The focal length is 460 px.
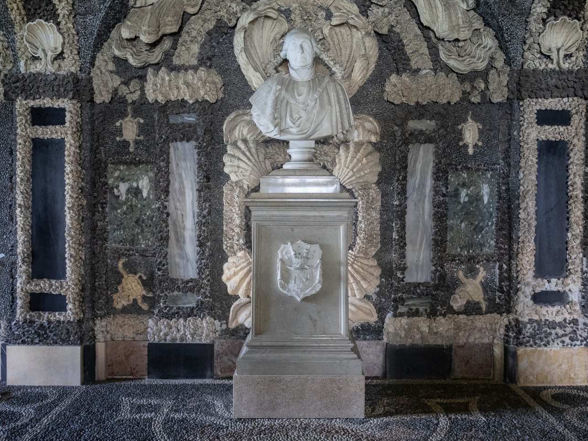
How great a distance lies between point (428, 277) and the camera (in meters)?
3.10

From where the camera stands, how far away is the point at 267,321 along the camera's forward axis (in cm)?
245

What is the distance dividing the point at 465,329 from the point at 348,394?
1.12 meters

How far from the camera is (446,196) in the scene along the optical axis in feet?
10.0

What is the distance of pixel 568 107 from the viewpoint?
2.88 m

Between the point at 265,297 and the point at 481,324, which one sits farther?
the point at 481,324

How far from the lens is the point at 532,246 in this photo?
2925mm

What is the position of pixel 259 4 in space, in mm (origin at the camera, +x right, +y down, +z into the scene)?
(-229, -1432, 3050)

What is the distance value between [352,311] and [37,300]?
2.07m

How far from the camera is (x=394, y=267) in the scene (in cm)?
311

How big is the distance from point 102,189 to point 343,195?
1.74 metres

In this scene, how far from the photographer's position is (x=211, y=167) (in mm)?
3155

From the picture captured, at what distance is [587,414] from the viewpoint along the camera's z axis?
8.04 ft

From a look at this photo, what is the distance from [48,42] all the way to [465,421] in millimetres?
3343

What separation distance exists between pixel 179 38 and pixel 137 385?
228cm

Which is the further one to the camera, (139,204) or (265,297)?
(139,204)

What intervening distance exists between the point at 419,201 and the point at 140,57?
6.87ft

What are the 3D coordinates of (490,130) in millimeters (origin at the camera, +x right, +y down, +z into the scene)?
(1332, -611, 3043)

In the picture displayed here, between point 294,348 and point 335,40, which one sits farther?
point 335,40

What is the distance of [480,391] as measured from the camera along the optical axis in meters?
2.81

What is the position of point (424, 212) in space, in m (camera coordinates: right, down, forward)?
(0.89, -0.06, 3.08)
